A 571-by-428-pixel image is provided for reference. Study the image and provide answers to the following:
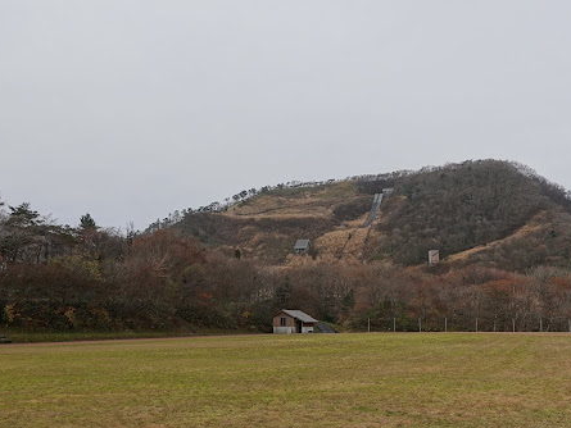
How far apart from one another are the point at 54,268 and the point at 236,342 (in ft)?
61.7

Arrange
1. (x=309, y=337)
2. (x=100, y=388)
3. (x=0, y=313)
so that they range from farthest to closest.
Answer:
(x=309, y=337), (x=0, y=313), (x=100, y=388)

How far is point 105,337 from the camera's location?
4960 cm

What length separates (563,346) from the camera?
3484cm

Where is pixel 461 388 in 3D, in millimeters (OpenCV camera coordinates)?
(4783, 4765, 15647)

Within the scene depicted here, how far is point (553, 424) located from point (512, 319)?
224 ft

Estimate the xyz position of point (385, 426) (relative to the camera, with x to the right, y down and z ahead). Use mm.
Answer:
(1852, 3917, 10704)

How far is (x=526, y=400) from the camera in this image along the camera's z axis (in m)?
13.5

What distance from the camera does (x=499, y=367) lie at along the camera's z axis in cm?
2185

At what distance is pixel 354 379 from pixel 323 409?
575 cm

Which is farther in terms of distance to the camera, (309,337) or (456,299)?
(456,299)

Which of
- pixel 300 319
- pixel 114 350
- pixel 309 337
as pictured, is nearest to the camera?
pixel 114 350

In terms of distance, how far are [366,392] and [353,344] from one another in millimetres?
25647

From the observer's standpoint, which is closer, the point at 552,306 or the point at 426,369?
the point at 426,369

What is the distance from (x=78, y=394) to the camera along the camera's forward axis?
15500 mm

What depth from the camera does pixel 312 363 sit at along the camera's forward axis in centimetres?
2470

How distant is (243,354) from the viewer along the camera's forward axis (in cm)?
3081

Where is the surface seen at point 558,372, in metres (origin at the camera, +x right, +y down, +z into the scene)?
(9.47, 5.50, 19.73)

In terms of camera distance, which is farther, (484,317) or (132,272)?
(484,317)

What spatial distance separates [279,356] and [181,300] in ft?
117

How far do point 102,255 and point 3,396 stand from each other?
57.4m

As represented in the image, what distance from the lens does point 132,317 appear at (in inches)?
2163

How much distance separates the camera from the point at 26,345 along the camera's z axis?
135ft
